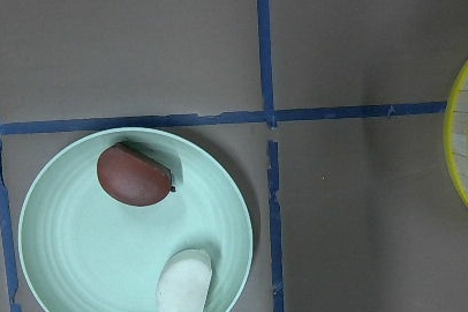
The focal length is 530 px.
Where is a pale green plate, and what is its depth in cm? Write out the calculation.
Pixel: (93, 253)
Opposite edges: (19, 241), (251, 241)
Size in the image = 251 - 19 = 232 px
Actual size ~ 20.0 cm
Distance from the camera = focal length * actual size / size in the image = 530 * 20.0 / 232 = 45.7 cm
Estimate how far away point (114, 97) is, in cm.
46.8
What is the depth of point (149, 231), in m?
0.484
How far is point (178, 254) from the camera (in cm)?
47.5
